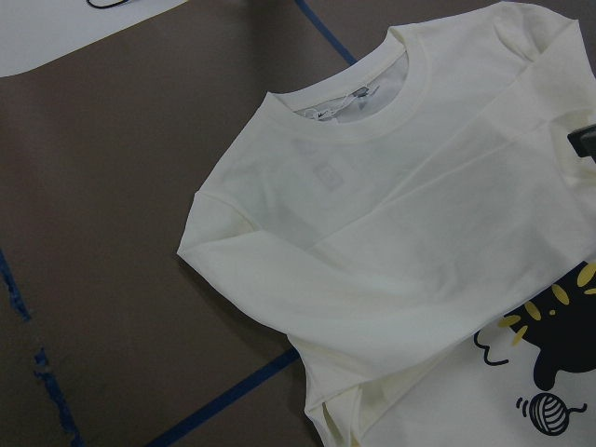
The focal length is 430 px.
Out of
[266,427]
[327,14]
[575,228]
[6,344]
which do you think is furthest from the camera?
[327,14]

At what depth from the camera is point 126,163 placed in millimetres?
421

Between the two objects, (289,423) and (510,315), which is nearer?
(289,423)

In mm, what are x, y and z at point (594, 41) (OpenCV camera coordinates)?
(342, -214, 497)

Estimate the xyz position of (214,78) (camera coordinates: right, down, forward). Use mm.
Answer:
(-90, -157, 463)

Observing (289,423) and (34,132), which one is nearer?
(289,423)

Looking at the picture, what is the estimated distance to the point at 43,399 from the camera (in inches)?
13.30

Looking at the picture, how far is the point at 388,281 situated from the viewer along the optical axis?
375 millimetres

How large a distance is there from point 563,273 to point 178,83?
417 millimetres

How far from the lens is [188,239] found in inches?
15.30

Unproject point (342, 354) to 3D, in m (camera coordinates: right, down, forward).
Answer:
(0.035, 0.103, 0.348)

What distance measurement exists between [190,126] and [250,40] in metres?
0.128

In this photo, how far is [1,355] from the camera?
0.350m

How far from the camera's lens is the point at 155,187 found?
1.349ft

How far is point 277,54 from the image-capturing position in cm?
47.8

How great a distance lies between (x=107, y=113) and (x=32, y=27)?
1.048ft

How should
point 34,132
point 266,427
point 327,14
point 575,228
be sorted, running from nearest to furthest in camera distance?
point 266,427 < point 575,228 < point 34,132 < point 327,14

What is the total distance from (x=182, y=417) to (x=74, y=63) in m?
0.381

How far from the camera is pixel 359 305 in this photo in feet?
1.203

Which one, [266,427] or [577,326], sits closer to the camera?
[266,427]

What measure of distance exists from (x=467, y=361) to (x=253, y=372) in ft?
0.572

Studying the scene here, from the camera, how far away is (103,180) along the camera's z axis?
413 mm

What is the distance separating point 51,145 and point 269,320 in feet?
0.915
